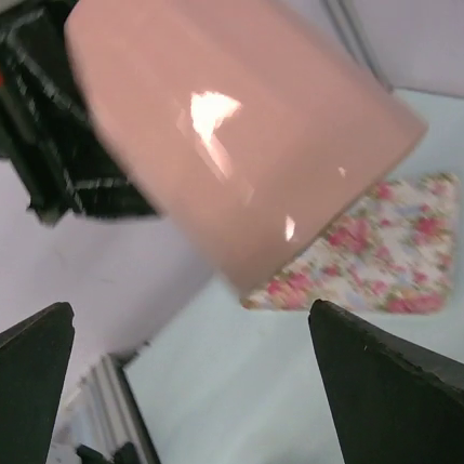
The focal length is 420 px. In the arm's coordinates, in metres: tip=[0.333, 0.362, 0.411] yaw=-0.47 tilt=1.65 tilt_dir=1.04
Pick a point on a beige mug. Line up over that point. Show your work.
Beige mug: pixel (248, 129)
Spot straight below the gripper: below the image
Gap right in the image ~ 0.047 m
Gap up in the image ~ 0.029 m
Image right, in the arm's axes = (cos(yaw), sin(yaw)) = (cos(-0.47), sin(-0.47)) = (0.892, -0.453)
Image up, in the arm's axes = (-sin(yaw), cos(yaw)) = (0.453, 0.892)
Move = gap right * image right + gap up * image up = 0.047 * (0.892, -0.453) + 0.029 * (0.453, 0.892) = (0.055, 0.005) m
New position = tip + move = (0.333, 0.362) + (0.055, 0.005) = (0.388, 0.367) m
Distance to move = sqrt(0.055**2 + 0.005**2) = 0.055 m
Lined up to begin with (within 0.02 m)? 0.055 >= 0.02, so no
